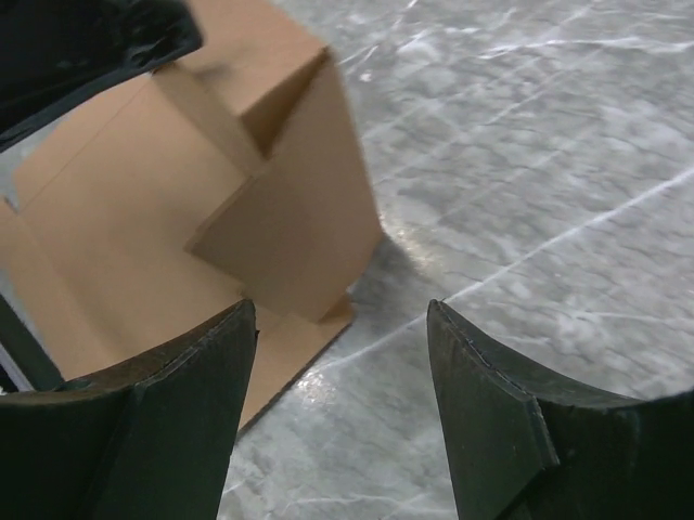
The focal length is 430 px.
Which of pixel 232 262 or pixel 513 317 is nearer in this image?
pixel 232 262

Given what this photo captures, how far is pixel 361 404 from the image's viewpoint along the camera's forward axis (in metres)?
0.213

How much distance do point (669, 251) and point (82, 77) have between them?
236 mm

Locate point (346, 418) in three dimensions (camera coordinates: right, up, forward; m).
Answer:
(-0.004, -0.081, 0.213)

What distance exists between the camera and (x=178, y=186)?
0.267m

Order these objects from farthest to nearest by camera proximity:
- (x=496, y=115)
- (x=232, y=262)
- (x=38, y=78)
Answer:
(x=496, y=115) > (x=232, y=262) > (x=38, y=78)

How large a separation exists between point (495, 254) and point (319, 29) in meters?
0.180

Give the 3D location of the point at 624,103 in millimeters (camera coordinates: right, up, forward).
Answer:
(139, 80, 218)

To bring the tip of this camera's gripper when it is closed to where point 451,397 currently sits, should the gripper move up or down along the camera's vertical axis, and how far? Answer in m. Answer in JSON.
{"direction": "down", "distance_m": 0.018}

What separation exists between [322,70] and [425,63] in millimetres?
160

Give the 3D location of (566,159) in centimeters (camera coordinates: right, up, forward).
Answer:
(10.9, 5.0, 21.8)

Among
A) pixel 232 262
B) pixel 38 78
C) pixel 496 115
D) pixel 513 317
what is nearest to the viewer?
pixel 38 78

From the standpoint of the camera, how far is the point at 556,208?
0.213 m

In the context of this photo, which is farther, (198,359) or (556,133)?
(556,133)

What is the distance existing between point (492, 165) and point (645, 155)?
7.3cm

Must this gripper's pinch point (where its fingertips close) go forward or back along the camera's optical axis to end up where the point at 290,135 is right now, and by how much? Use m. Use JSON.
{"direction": "back", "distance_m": 0.033}

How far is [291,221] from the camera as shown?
0.143 metres

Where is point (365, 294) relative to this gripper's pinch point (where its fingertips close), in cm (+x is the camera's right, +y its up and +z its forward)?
(1.1, -0.1, 7.6)

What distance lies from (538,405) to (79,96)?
0.117 meters

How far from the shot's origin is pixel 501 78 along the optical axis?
235 millimetres

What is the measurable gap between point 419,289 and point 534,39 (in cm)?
15.5

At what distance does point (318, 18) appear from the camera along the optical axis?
27.2 centimetres

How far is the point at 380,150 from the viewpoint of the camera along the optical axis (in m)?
0.242

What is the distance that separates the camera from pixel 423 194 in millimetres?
230

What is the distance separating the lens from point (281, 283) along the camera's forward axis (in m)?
0.165

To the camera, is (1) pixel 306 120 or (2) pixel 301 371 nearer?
(1) pixel 306 120

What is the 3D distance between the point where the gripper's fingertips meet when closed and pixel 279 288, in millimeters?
31
